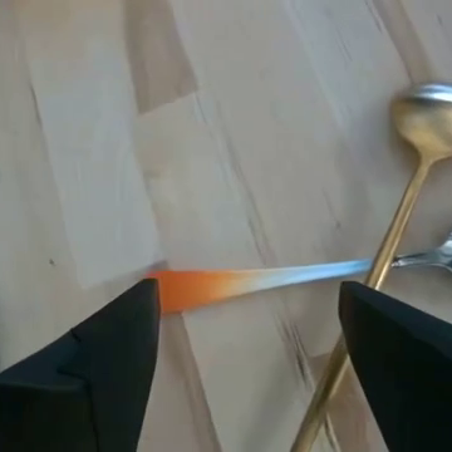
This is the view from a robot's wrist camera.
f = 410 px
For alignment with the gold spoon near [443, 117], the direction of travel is right.
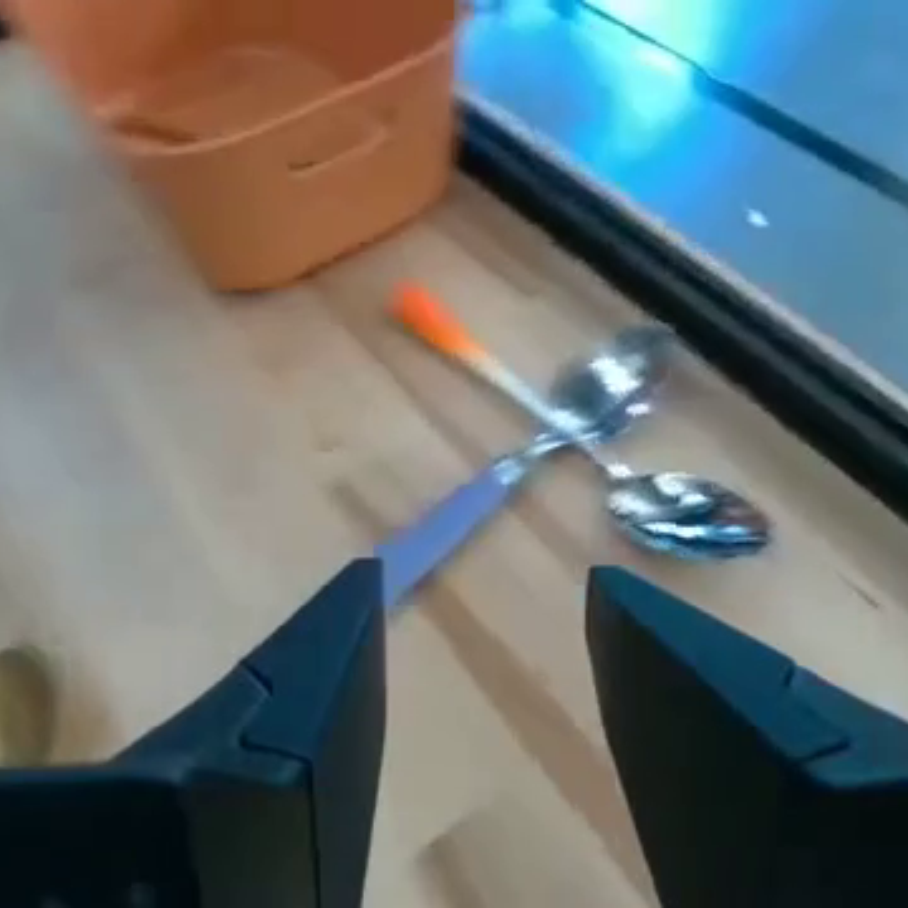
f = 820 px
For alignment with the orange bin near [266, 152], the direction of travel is left.
